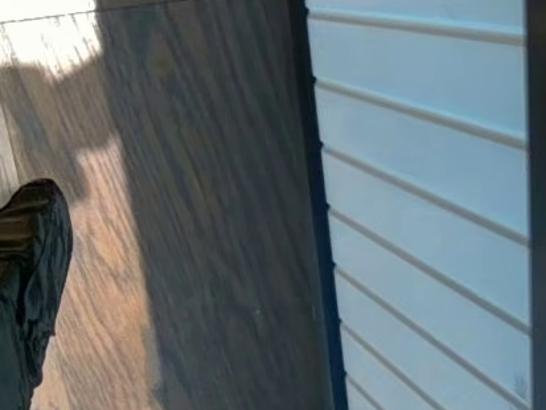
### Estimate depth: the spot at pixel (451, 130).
0.192 meters or so.

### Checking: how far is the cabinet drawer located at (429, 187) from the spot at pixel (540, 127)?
I get 0.065 meters.

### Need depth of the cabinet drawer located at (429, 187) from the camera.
0.207 meters from the camera.

